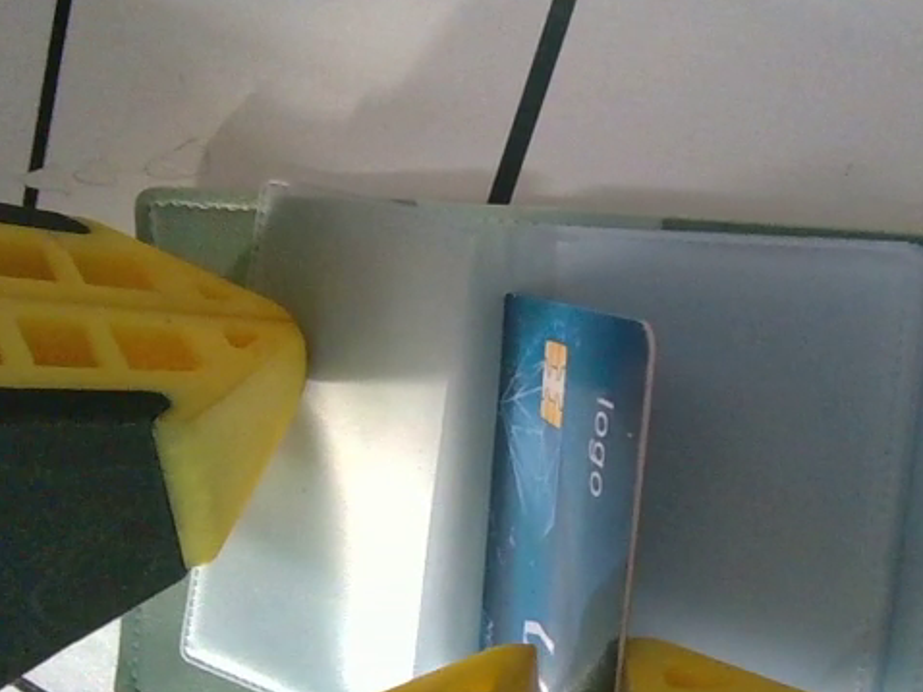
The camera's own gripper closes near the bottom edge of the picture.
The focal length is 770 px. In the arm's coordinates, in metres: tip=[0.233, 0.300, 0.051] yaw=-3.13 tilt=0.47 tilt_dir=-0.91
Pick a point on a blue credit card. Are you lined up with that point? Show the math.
Blue credit card: at (570, 482)
Spot straight below the gripper: (580, 675)
Error right in the image ≈ -0.003 m
Error up in the image ≈ 0.023 m
Image right, in the arm's axes = (cos(yaw), sin(yaw)) = (cos(-3.13), sin(-3.13)) = (-1.000, -0.012)
Image up, in the arm's axes = (-sin(yaw), cos(yaw)) = (0.012, -1.000)
Move = error right * image right + error up * image up = -0.003 * (-1.000, -0.012) + 0.023 * (0.012, -1.000) = (0.003, -0.023) m
New position = tip + move = (0.233, 0.300) + (0.003, -0.023) = (0.236, 0.277) m
Distance to move = sqrt(0.003^2 + (-0.023)^2) = 0.023 m
Lined up (within 0.02 m)? 0.023 >= 0.02, so no
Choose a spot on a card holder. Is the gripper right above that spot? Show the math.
Card holder: at (821, 488)
Spot straight below the gripper: (580, 675)
Error right in the image ≈ 0.029 m
Error up in the image ≈ 0.019 m
Image right, in the arm's axes = (cos(yaw), sin(yaw)) = (cos(-3.13), sin(-3.13)) = (-1.000, -0.012)
Image up, in the arm's axes = (-sin(yaw), cos(yaw)) = (0.012, -1.000)
Move = error right * image right + error up * image up = 0.029 * (-1.000, -0.012) + 0.019 * (0.012, -1.000) = (-0.029, -0.019) m
New position = tip + move = (0.233, 0.300) + (-0.029, -0.019) = (0.204, 0.281) m
Distance to move = sqrt((-0.029)^2 + (-0.019)^2) = 0.035 m
Lined up (within 0.02 m)? 0.035 >= 0.02, so no
